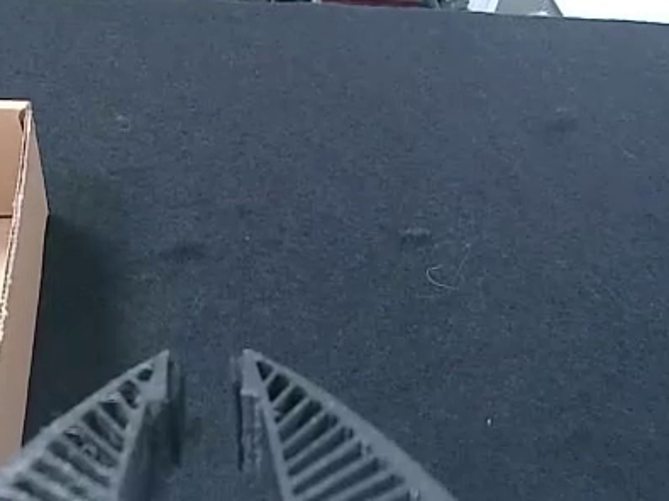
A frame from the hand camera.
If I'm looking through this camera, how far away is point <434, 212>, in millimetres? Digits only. 320
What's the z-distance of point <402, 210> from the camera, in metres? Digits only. 0.319
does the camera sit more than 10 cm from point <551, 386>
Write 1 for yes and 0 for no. 1
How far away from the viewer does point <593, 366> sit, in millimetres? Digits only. 278
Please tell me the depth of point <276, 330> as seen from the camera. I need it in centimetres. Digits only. 27.4
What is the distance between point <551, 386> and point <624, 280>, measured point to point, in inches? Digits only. 2.4
